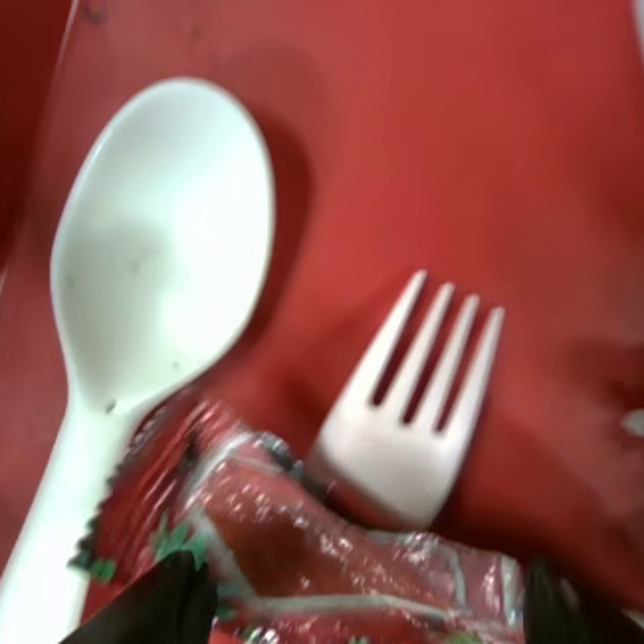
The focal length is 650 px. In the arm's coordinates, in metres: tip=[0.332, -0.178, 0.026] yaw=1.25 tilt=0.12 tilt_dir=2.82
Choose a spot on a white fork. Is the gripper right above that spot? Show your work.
White fork: at (387, 456)
Where the gripper would land: (363, 523)
Offset right in the image ≈ 0.003 m
Offset up in the image ≈ 0.009 m
Image right, in the arm's axes = (cos(yaw), sin(yaw)) = (cos(1.25), sin(1.25)) = (0.315, 0.949)
Image up, in the arm's axes = (-sin(yaw), cos(yaw)) = (-0.949, 0.315)
Move = offset right × image right + offset up × image up = 0.003 × (0.315, 0.949) + 0.009 × (-0.949, 0.315) = (-0.008, 0.006) m
Goal = tip + move = (0.332, -0.178) + (-0.008, 0.006) = (0.324, -0.172) m
Length of the move = √((-0.008)² + 0.006²) = 0.010 m
Lined up (within 0.02 m)? 0.010 < 0.02, so yes
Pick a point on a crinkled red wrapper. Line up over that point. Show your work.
Crinkled red wrapper: at (387, 607)
Where the gripper would land: (363, 523)
Offset right in the image ≈ 0.003 m
Offset up in the image ≈ -0.014 m
Image right, in the arm's axes = (cos(yaw), sin(yaw)) = (cos(1.25), sin(1.25)) = (0.315, 0.949)
Image up, in the arm's axes = (-sin(yaw), cos(yaw)) = (-0.949, 0.315)
Move = offset right × image right + offset up × image up = 0.003 × (0.315, 0.949) + (-0.014) × (-0.949, 0.315) = (0.014, -0.002) m
Goal = tip + move = (0.332, -0.178) + (0.014, -0.002) = (0.346, -0.180) m
Length of the move = √(0.014² + (-0.002)²) = 0.014 m
Lined up before the move (within 0.02 m)? 0.014 < 0.02, so yes
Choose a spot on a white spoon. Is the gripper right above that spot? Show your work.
White spoon: at (165, 226)
Where the gripper would land: (363, 523)
Offset right in the image ≈ -0.033 m
Offset up in the image ≈ 0.049 m
Image right, in the arm's axes = (cos(yaw), sin(yaw)) = (cos(1.25), sin(1.25)) = (0.315, 0.949)
Image up, in the arm's axes = (-sin(yaw), cos(yaw)) = (-0.949, 0.315)
Move = offset right × image right + offset up × image up = -0.033 × (0.315, 0.949) + 0.049 × (-0.949, 0.315) = (-0.057, -0.016) m
Goal = tip + move = (0.332, -0.178) + (-0.057, -0.016) = (0.275, -0.194) m
Length of the move = √((-0.057)² + (-0.016)²) = 0.059 m
Lined up (within 0.02 m)? 0.059 ≥ 0.02, so no
